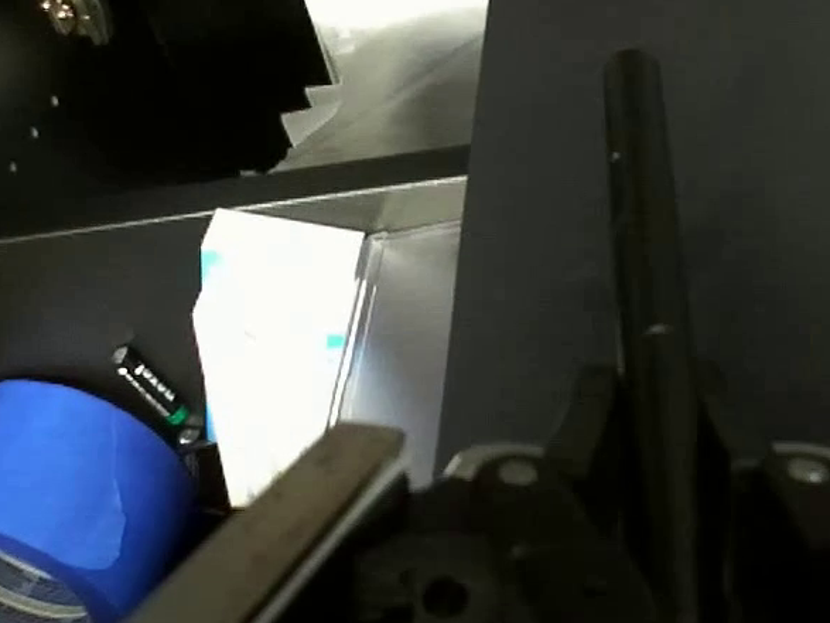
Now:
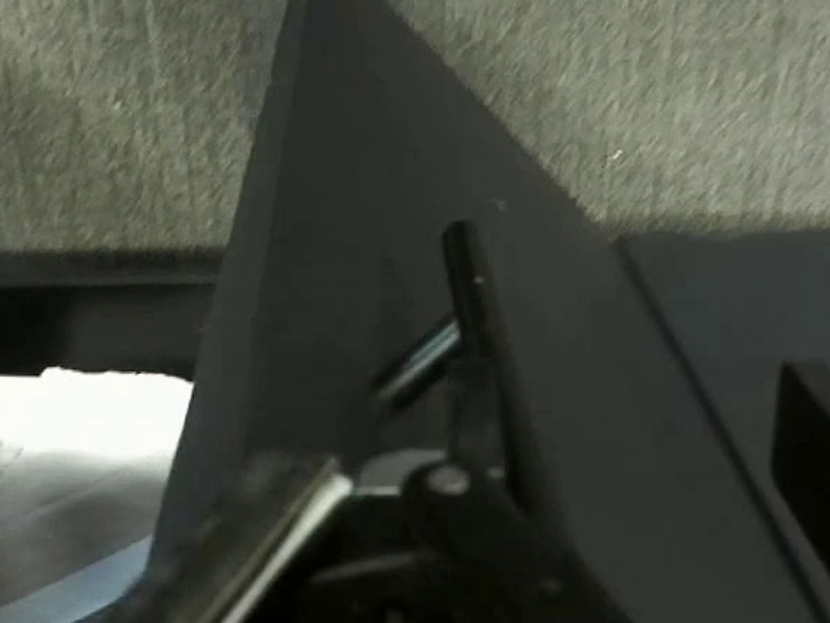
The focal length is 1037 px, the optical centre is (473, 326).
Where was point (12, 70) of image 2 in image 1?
out of view
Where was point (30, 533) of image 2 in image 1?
[385, 128]
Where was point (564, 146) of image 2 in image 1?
out of view
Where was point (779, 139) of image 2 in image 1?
out of view
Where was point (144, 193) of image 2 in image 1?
out of view
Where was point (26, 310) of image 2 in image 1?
out of view
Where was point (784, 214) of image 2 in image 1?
out of view
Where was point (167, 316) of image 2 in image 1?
out of view
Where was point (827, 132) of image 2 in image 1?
out of view
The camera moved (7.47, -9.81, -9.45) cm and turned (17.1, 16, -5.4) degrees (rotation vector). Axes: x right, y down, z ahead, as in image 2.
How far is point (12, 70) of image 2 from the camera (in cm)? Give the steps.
Match in image 1: out of view, so can't triangulate
Estimated depth ~ 85.1 cm
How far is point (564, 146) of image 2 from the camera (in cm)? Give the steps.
Match in image 1: out of view, so can't triangulate
Estimated depth ~ 92.5 cm
